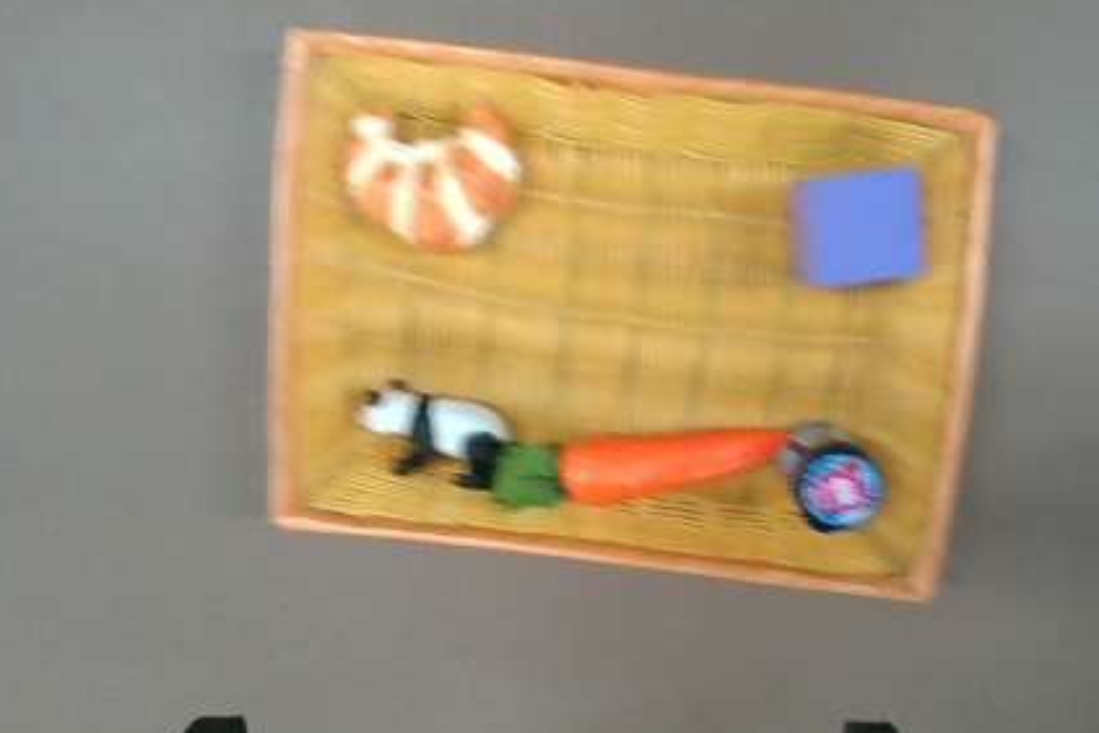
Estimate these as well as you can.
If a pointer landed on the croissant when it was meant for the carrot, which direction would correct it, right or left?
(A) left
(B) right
B
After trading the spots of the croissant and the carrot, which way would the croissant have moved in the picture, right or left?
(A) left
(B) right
B
